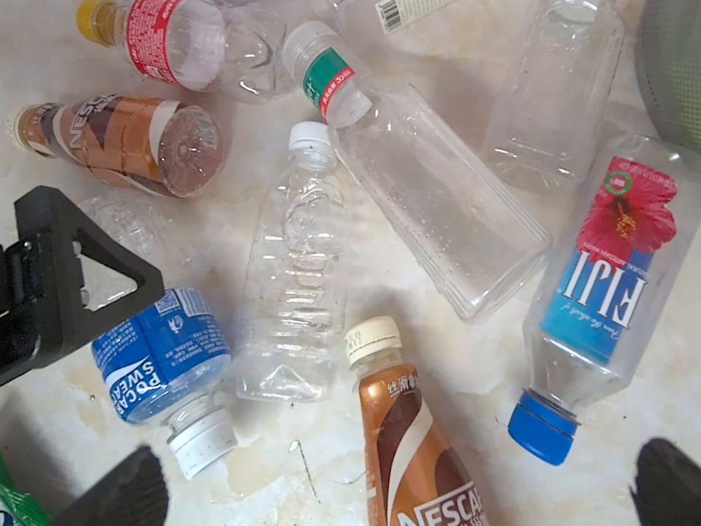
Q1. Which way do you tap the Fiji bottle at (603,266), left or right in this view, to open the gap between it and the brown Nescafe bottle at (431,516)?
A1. Right

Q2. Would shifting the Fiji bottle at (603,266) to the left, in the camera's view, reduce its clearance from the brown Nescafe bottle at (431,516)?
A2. Yes

